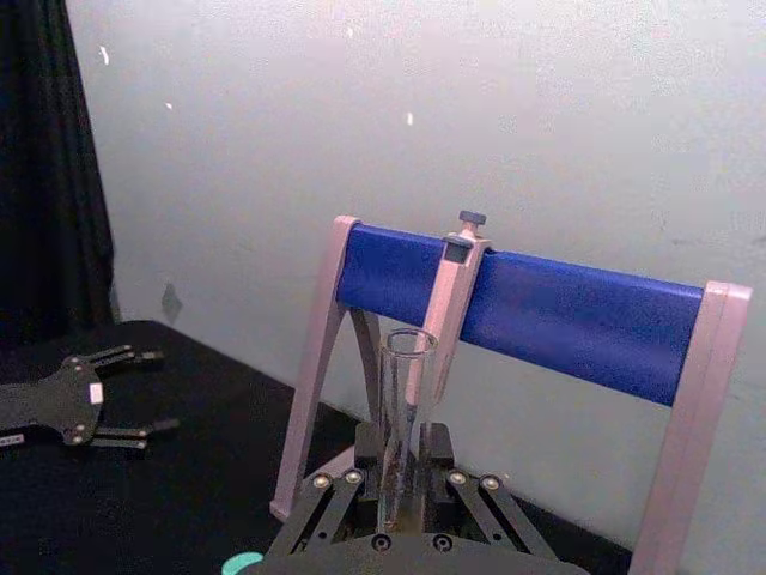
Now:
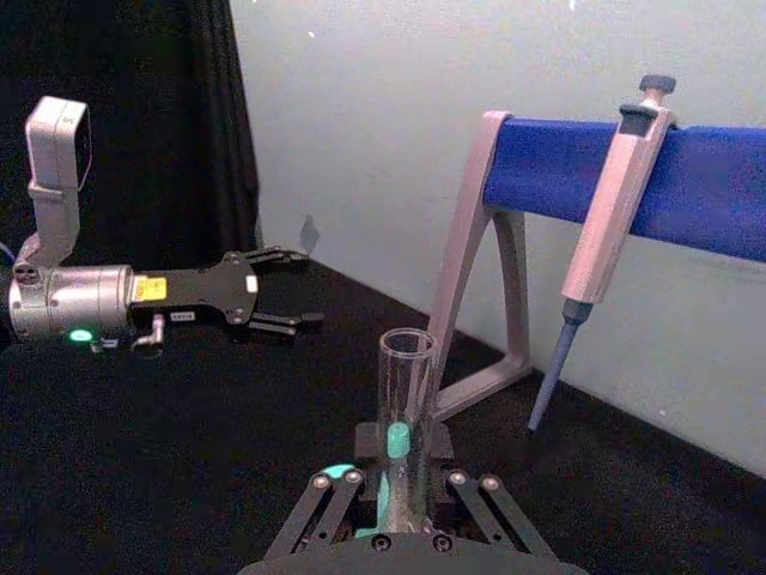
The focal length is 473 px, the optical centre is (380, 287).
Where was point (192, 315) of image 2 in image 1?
[20, 438]
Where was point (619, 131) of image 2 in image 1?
[444, 256]
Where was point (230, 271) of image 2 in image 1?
[69, 380]
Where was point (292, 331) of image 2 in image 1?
[143, 444]
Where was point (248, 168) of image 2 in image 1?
[100, 232]
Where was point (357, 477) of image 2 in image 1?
on the gripper
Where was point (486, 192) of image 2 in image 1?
[339, 289]
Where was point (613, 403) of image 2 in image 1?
[466, 469]
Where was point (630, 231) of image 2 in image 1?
[459, 338]
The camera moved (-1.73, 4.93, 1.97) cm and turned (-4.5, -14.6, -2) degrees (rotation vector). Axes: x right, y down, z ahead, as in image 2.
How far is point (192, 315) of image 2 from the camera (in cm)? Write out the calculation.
In image 1: (20, 438)
Lens distortion: small
With the camera's turn undone = (20, 438) rotated by (4.5, 14.6, 2) degrees = (184, 372)
Parallax in y = 372 − 315 = 57 px
Pixels from centre = 372 − 287 = 85 px
Depth = (focal length × move down − pixels from centre × move ahead) ÷ parallax = (473 × 4.93 − 85 × 1.97) ÷ 57 = (2331.89 − 167.45) ÷ 57 = 2164.44 ÷ 57 = 38.0 cm
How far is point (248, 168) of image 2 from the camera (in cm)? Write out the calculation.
In image 1: (100, 232)
Lens distortion: small
With the camera's turn undone = (100, 232) rotated by (4.5, 14.6, 2) degrees = (244, 195)
Parallax in y = 195 − 168 = 27 px
Pixels from centre = 195 − 287 = -92 px
Depth = (focal length × move down − pixels from centre × move ahead) ÷ parallax = (473 × 4.93 − (-92) × 1.97) ÷ 27 = (2331.89 − (-181.24)) ÷ 27 = 2513.13 ÷ 27 = 93.1 cm
